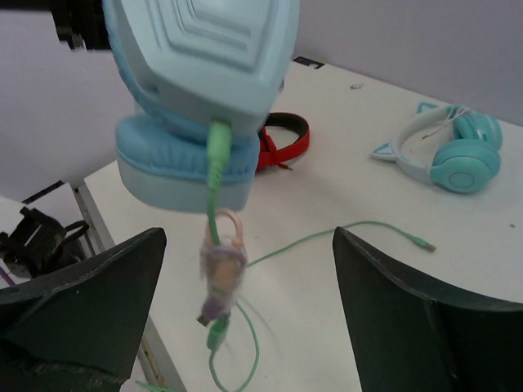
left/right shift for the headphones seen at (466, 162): 30 cm to the right
